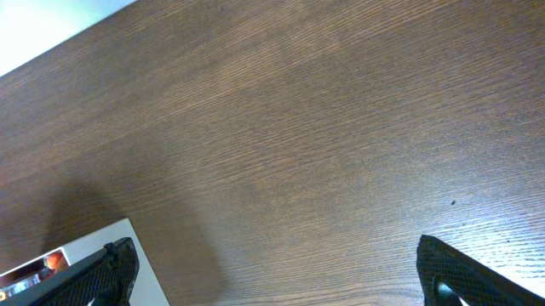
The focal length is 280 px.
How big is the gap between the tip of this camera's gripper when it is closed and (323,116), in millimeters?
221

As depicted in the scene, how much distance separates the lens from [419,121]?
27.3 cm

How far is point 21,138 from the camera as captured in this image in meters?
0.405

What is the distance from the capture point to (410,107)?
0.274 metres

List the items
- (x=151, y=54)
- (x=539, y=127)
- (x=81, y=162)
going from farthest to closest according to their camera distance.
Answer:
1. (x=81, y=162)
2. (x=151, y=54)
3. (x=539, y=127)

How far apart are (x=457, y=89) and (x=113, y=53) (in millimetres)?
398

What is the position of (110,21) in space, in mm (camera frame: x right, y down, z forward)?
(-205, -167, 350)

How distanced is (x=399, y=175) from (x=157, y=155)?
0.932 feet

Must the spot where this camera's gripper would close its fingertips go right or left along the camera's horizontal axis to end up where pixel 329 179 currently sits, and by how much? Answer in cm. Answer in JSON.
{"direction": "right", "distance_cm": 6.4}

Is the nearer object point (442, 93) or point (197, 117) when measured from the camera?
point (442, 93)

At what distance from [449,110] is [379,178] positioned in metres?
0.092

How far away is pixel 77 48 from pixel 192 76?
17.5 cm

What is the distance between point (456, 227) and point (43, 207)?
53.9cm

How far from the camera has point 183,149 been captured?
0.340m

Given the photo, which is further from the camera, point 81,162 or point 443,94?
point 81,162

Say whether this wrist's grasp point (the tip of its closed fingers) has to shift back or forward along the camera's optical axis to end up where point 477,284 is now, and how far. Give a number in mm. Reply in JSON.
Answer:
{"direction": "back", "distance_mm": 27}

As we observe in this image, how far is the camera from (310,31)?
0.291m

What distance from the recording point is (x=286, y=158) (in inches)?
12.19

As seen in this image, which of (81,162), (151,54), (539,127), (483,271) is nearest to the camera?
(483,271)

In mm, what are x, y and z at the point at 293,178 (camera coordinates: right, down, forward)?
(26, 30, 310)

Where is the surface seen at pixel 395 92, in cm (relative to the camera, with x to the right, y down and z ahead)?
(12.6, -6.0, 27.6)

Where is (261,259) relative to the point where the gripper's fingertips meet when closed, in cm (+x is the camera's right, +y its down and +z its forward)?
(-1.0, 9.3, 23.3)

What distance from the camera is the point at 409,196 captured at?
28.1 cm

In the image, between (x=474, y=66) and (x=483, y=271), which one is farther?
(x=474, y=66)

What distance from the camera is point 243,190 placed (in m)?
0.325

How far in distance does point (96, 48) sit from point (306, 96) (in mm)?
284

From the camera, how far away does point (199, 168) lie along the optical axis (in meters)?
0.337
